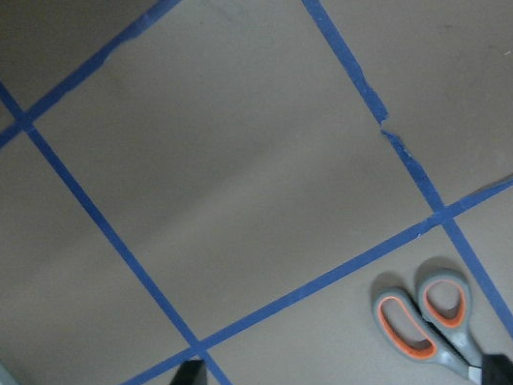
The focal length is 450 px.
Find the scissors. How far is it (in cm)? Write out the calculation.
Pixel: (446, 344)
Endpoints: (389, 341), (467, 325)
Size in the image = √((467 - 389)² + (341 - 325)²) = 80 px
True size ≈ 6.2 cm
Depth = focal length · true size / size in the image = 450 · 6.2 / 80 = 34.9 cm
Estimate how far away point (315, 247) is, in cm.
35.7
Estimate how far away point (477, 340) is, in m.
0.360
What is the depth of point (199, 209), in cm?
36.1
